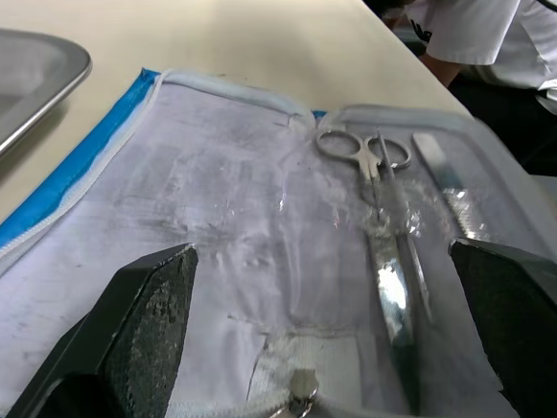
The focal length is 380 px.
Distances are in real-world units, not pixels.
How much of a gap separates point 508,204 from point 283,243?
0.303ft

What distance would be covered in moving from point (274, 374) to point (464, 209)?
0.098 metres

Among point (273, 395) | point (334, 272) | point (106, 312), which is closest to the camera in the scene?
point (106, 312)

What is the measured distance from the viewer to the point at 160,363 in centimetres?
7.5

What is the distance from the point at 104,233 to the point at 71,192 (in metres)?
0.024

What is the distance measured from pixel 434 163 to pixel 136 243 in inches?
5.03

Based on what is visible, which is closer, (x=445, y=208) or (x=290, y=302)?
(x=290, y=302)

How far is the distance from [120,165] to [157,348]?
9.5 centimetres

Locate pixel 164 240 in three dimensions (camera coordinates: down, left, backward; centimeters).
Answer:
(1.0, 3.7, -12.2)

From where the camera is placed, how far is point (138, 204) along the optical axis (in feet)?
0.430

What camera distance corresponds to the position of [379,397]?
9.0 centimetres

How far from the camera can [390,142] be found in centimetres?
18.0

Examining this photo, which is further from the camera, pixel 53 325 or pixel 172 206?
pixel 172 206

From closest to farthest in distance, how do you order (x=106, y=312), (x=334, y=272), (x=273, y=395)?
(x=106, y=312), (x=273, y=395), (x=334, y=272)

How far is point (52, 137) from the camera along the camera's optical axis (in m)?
0.167

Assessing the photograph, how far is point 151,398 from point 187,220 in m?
0.067

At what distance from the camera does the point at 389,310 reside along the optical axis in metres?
0.109

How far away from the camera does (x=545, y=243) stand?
128 mm

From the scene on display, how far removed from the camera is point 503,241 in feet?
0.425

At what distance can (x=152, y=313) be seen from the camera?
2.82 inches

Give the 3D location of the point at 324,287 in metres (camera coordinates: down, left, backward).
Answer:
(0.024, -0.014, -0.114)

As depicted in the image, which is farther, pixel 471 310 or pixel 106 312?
pixel 471 310

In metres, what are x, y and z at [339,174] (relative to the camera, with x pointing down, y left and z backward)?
(-0.015, -0.026, -0.158)
